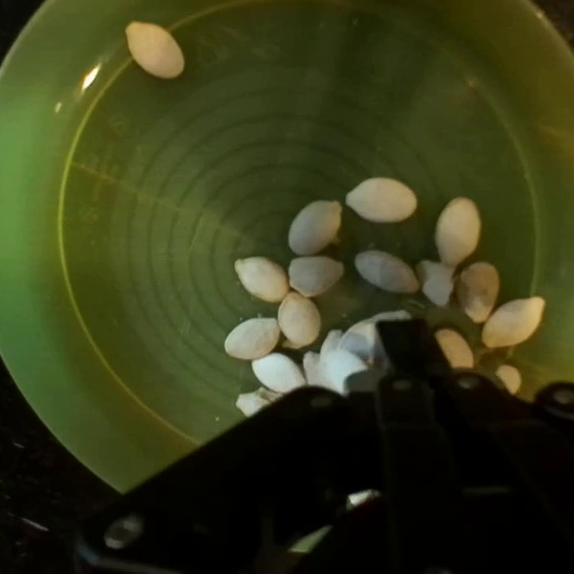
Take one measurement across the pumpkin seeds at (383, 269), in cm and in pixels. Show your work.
Actual span ≈ 2.1 cm
Edges: (356, 256), (418, 287)
Span in pixels = √((418 − 356)² + (287 − 256)²) = 69 px
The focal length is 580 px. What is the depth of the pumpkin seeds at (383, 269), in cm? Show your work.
Depth = focal length × actual span ÷ span in pixels = 580 × 2.1 ÷ 69 = 17.7 cm
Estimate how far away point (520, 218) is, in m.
0.169
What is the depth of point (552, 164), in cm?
16.3
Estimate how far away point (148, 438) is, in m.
0.203
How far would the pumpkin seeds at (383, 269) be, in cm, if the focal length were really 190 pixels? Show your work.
Depth = focal length × actual span ÷ span in pixels = 190 × 2.1 ÷ 69 = 5.8 cm
